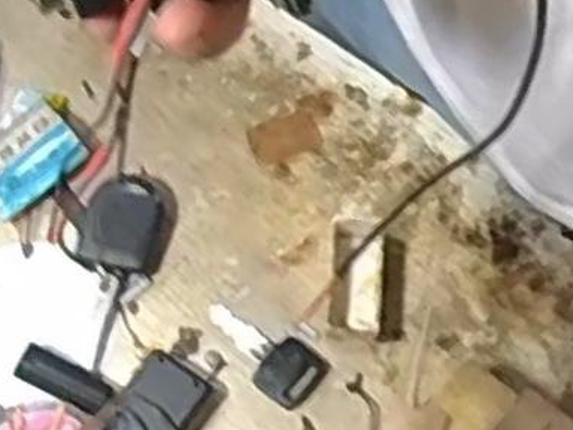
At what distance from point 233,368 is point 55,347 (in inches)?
2.79

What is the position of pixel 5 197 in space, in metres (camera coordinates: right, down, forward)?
(-0.116, -0.007, 0.444)

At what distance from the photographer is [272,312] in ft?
1.427

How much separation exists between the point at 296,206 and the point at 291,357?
0.064m

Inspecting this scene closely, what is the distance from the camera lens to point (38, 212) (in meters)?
0.443

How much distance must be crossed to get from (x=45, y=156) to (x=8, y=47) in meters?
0.060

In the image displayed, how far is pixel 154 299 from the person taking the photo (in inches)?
17.24

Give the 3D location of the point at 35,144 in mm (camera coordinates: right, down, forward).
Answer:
(-105, -30, 451)

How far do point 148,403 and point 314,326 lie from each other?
2.85 inches

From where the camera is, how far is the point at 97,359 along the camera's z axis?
428mm

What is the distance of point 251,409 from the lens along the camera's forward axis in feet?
1.382

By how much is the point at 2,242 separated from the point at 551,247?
0.226 m

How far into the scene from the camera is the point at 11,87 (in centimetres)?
47.4

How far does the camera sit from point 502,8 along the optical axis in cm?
36.1

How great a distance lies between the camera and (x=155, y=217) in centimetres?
44.8

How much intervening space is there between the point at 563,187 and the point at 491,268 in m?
0.079

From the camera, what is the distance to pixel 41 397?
1.341ft

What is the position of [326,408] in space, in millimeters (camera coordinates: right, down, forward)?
(15, 75, 424)
